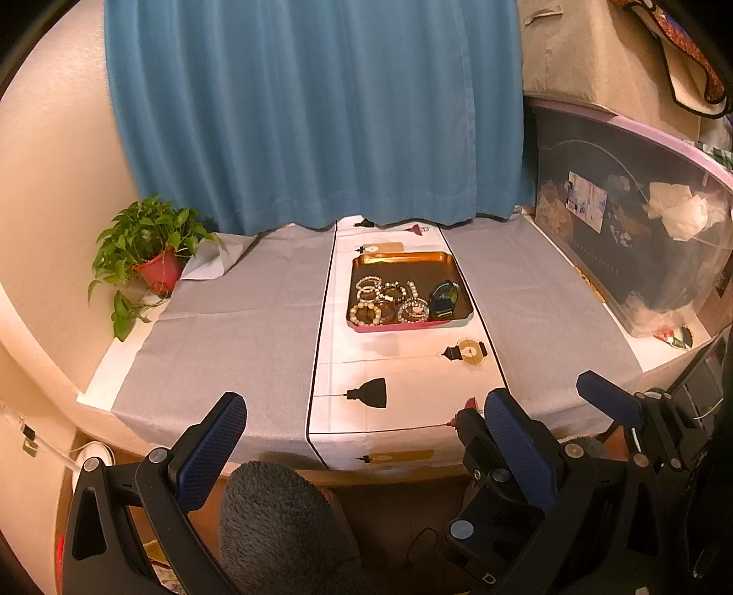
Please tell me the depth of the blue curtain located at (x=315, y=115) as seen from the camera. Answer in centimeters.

approximately 63.1 cm

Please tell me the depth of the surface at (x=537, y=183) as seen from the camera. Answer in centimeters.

approximately 73.1 cm

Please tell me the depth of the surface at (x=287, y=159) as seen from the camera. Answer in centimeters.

approximately 73.2 cm

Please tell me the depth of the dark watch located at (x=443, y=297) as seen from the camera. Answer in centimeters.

approximately 55.3 cm

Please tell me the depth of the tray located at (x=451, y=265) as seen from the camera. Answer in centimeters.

approximately 67.1 cm

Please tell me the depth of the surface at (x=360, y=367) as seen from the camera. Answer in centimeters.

approximately 47.5 cm

